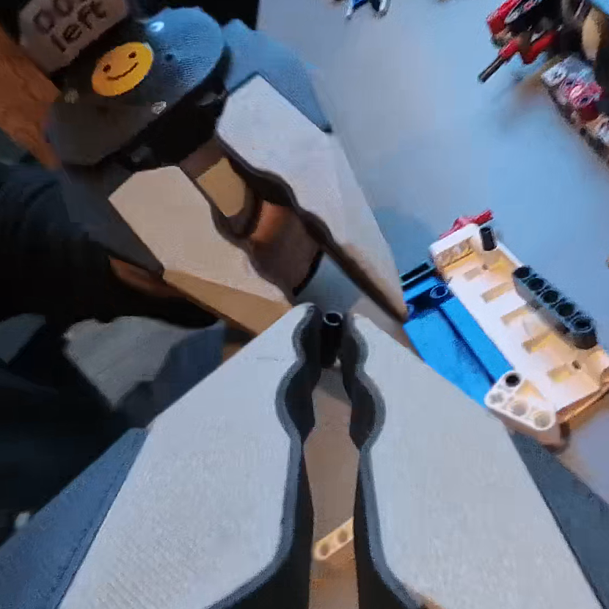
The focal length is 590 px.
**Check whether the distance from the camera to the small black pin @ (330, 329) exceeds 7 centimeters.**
Yes.

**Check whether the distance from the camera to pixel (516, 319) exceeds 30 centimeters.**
No.

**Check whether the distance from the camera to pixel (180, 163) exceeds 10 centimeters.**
Yes.

